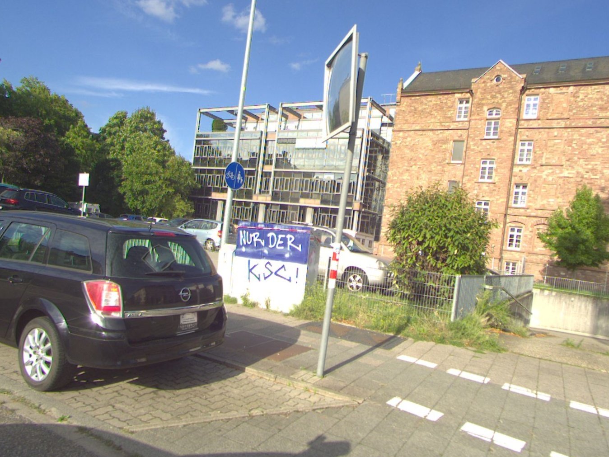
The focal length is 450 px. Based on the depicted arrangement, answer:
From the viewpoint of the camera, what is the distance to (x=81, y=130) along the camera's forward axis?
176 ft

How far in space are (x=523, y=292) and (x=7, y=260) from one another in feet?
62.6

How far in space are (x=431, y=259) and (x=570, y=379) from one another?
4.27 meters

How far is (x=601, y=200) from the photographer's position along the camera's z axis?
3126 cm

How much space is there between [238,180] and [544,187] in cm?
3718

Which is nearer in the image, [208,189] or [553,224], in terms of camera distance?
[553,224]

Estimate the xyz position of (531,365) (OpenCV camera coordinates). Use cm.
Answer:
(333, 194, 639)

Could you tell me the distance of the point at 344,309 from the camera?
8292 mm

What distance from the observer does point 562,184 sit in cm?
3861

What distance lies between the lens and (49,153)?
46.3 meters

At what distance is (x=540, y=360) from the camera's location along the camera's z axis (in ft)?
22.1

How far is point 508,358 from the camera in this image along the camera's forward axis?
21.8 feet

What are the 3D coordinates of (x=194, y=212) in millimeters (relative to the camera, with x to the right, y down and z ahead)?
(-13598, -1891, 55599)

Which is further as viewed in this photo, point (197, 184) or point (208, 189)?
point (208, 189)

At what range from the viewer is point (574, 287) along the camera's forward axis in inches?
1332

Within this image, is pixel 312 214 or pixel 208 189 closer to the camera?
pixel 312 214

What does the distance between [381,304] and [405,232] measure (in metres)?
1.78

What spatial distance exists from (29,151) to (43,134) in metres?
3.60

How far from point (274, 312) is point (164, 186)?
46733 millimetres

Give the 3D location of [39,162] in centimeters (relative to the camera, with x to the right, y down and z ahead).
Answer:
(-2795, -664, 4810)

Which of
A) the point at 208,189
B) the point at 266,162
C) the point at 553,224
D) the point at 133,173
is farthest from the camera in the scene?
the point at 208,189

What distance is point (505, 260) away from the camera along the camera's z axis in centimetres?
4045

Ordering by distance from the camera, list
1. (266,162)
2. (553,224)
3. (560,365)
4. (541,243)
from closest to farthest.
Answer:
(560,365), (553,224), (541,243), (266,162)
